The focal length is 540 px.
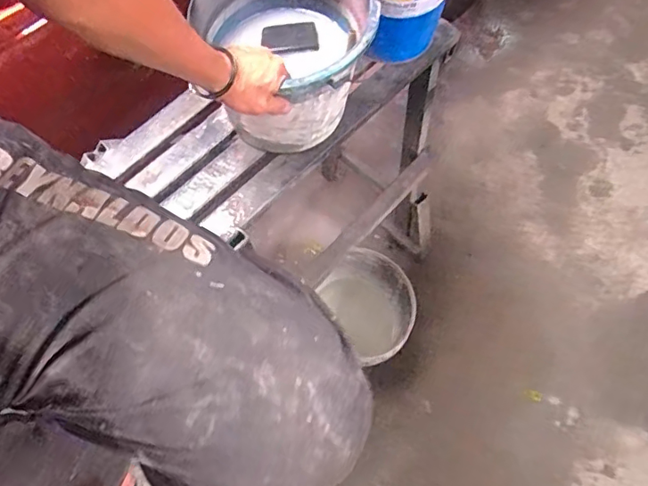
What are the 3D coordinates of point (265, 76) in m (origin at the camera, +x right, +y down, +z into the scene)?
(-0.074, -0.208, 0.649)

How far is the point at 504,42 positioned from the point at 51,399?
2092 mm

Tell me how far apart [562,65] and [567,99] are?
0.536ft

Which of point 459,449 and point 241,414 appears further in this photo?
point 459,449

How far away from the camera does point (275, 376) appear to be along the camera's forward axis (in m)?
0.304

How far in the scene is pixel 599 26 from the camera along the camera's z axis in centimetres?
223.2

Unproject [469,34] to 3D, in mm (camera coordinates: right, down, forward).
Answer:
(565, -823, 2104)

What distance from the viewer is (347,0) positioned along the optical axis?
790 mm

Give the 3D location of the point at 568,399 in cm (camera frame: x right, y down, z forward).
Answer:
(72.1, 45.7, 175.0)

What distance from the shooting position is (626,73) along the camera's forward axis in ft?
7.009

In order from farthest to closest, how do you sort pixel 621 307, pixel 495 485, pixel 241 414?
pixel 621 307, pixel 495 485, pixel 241 414

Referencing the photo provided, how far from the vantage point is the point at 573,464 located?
5.556 ft

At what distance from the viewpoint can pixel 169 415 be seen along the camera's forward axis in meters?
0.302

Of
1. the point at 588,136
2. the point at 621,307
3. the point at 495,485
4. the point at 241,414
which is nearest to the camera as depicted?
the point at 241,414

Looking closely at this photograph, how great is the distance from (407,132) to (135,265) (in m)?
1.077

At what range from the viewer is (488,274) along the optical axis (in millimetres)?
1864

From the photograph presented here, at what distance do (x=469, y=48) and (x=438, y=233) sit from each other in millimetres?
759

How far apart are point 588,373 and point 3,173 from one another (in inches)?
71.07

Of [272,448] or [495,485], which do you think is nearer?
[272,448]

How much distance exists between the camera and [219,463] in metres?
0.301

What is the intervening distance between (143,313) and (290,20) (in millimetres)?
664

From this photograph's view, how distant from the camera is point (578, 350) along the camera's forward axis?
1.792 m

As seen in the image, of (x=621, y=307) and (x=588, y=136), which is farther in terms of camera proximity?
(x=588, y=136)
